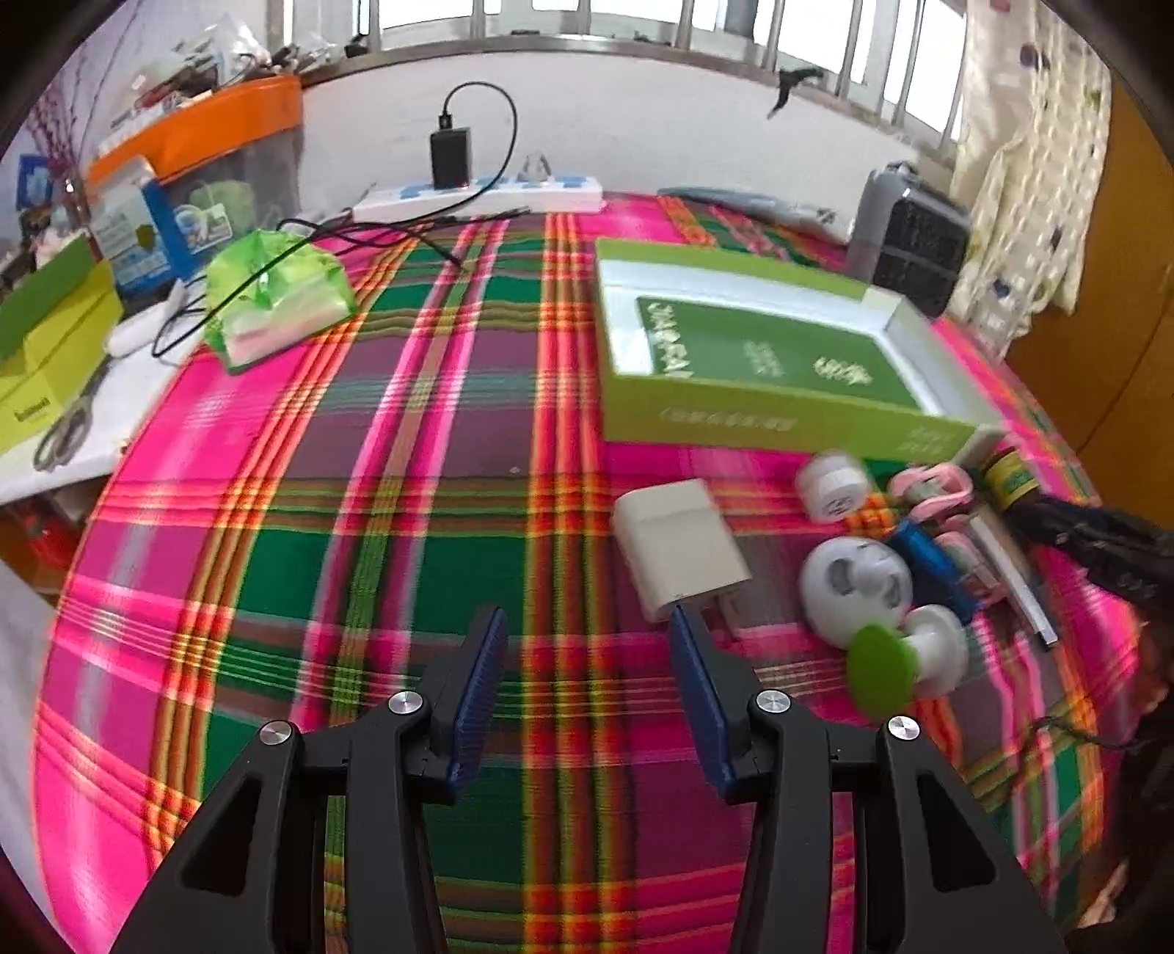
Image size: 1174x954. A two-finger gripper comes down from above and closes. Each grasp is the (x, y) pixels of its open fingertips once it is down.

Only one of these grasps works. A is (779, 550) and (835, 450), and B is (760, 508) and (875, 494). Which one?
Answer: B

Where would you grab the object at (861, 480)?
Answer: [[747, 501], [883, 497]]

